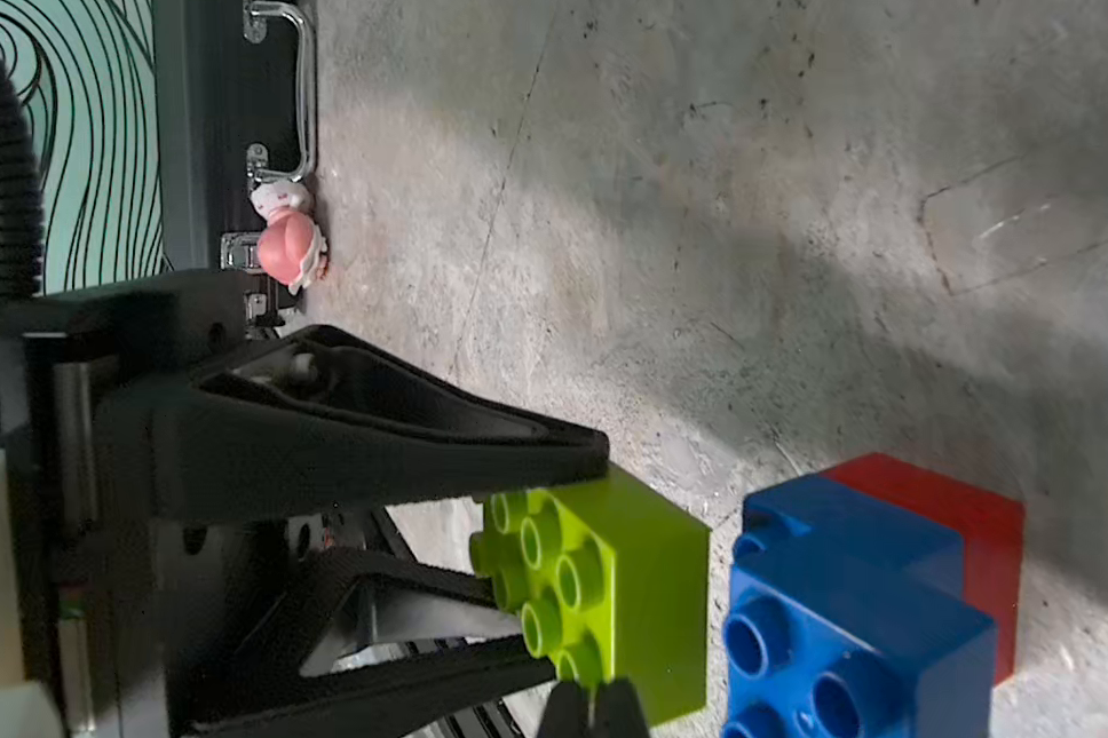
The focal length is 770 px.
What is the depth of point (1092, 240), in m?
0.127
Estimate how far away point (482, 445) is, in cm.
14.2
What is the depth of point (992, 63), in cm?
13.8
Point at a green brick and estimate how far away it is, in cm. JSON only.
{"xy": [588, 554], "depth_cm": 12.9}
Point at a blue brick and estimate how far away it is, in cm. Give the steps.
Pixel: (863, 658)
Edges: (730, 685), (988, 704)
Size in pixels = sqrt((988 - 730)^2 + (704 - 685)^2) = 259 px
True size ≈ 3.4 cm
Depth = focal length * true size / size in pixels = 770 * 3.4 / 259 = 10.1 cm
